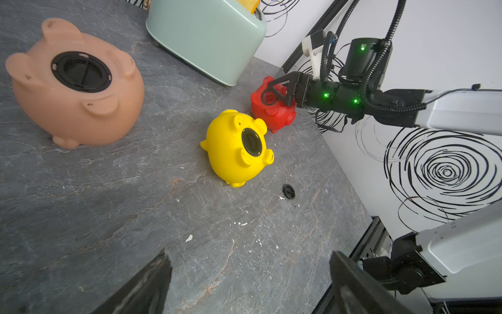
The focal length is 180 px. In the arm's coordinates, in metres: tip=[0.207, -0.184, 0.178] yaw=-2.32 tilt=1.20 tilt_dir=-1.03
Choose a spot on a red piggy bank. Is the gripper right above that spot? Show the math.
Red piggy bank: pixel (278, 115)
Spot straight below the gripper: (163, 280)
Error right in the picture ~ 0.161 m
Error up in the picture ~ 0.320 m
Picture right, in the arm's axes = (cos(yaw), sin(yaw)) = (cos(-2.32), sin(-2.32)) = (-0.681, -0.732)
Picture up, in the arm's axes = (-sin(yaw), cos(yaw)) = (0.732, -0.681)
Move = error right * picture right + error up * picture up = 0.161 * (-0.681, -0.732) + 0.320 * (0.732, -0.681) = (0.125, -0.336) m
New position = tip + move = (0.207, -0.184) + (0.125, -0.336) = (0.332, -0.520) m
Distance to move = sqrt(0.125**2 + (-0.336)**2) = 0.358 m
Lined up (within 0.02 m)? 0.358 >= 0.02, so no
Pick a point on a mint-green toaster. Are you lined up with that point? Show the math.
Mint-green toaster: pixel (210, 32)
Spot straight below the gripper: (163, 280)
Error right in the picture ~ -0.045 m, after correcting for the viewing angle (in raw pixels, the point is right of the landing spot)
Error up in the picture ~ 0.393 m
Picture right, in the arm's axes = (cos(yaw), sin(yaw)) = (cos(-2.32), sin(-2.32)) = (-0.681, -0.732)
Picture up, in the arm's axes = (-sin(yaw), cos(yaw)) = (0.732, -0.681)
Move = error right * picture right + error up * picture up = -0.045 * (-0.681, -0.732) + 0.393 * (0.732, -0.681) = (0.318, -0.235) m
New position = tip + move = (0.207, -0.184) + (0.318, -0.235) = (0.525, -0.419) m
Distance to move = sqrt(0.318**2 + (-0.235)**2) = 0.395 m
Lined up (within 0.02 m)? 0.395 >= 0.02, so no
